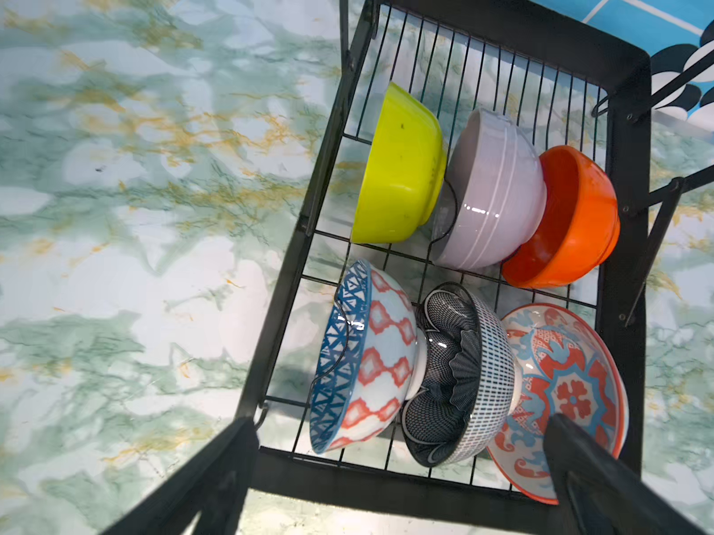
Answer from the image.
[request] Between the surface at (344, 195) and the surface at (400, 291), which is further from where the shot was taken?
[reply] the surface at (344, 195)
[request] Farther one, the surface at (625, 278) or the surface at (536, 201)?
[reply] the surface at (625, 278)
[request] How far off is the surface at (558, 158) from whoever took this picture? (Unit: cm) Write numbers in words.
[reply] twenty-one centimetres
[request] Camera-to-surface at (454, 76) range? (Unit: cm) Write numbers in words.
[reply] thirty-two centimetres
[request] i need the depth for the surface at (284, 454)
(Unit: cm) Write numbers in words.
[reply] twenty-four centimetres
